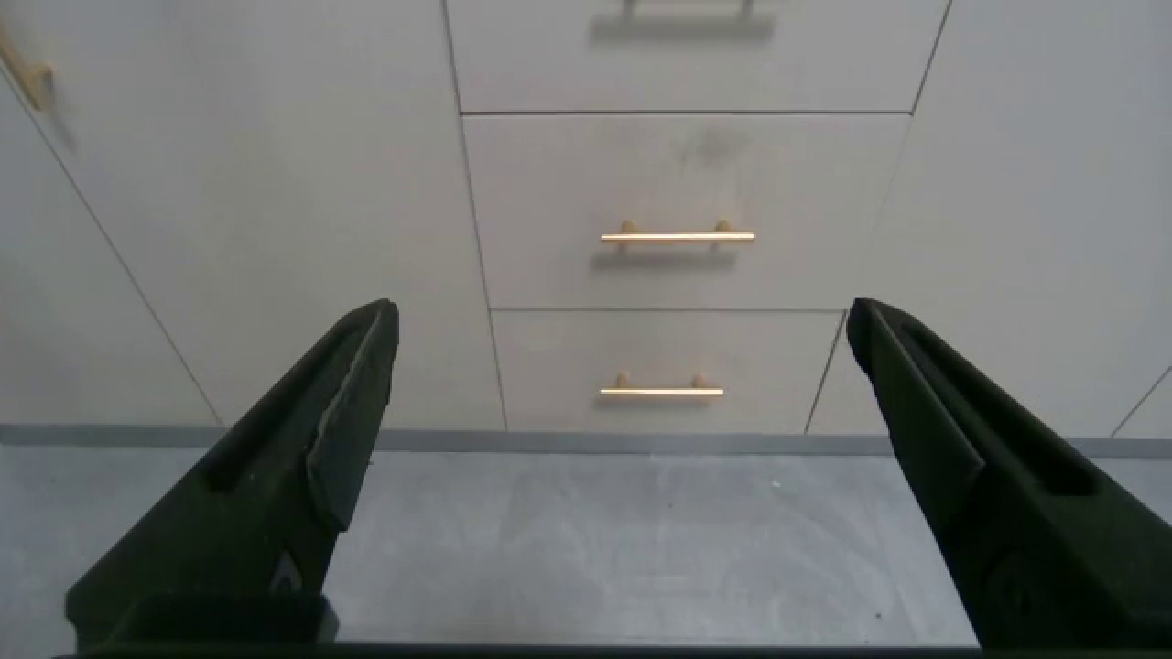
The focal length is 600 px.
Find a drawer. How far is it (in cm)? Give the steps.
Position in the image: (782, 174)
Endpoints: (477, 212), (878, 212)
Size in the image = 878 − 477 = 401 px
True size ≈ 40.8 cm
Distance = focal length × true size / size in the image = 600 × 40.8 / 401 = 61.0 cm
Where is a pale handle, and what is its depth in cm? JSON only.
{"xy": [33, 75], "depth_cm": 52.4}
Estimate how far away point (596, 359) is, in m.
0.755
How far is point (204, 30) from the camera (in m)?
0.495
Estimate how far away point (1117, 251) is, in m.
0.636
